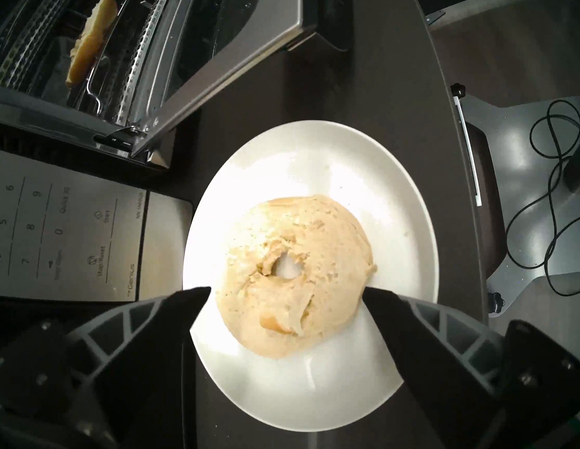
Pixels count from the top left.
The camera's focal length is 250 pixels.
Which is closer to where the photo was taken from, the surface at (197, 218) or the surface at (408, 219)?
surface at (408, 219)
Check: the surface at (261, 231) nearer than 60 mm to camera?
no
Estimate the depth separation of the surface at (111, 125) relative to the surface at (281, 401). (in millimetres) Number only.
55
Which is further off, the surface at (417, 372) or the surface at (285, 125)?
surface at (285, 125)
